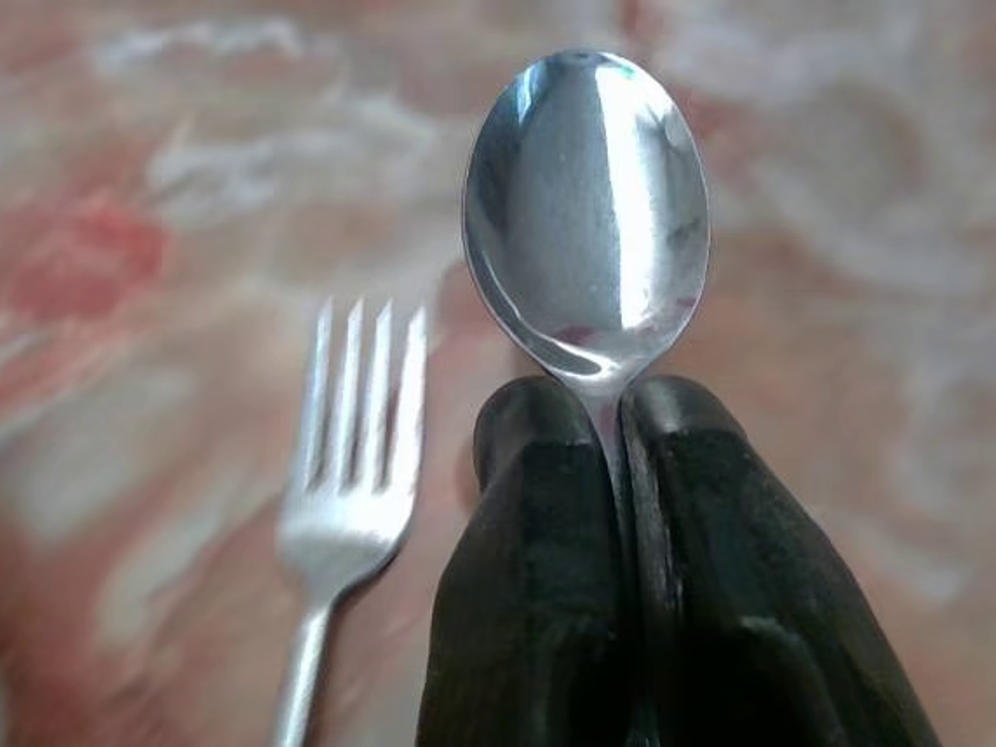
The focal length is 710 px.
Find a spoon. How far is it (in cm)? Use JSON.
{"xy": [587, 209], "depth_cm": 11.6}
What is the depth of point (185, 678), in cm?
11.1
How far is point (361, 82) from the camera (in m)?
0.205
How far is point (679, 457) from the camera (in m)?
0.071
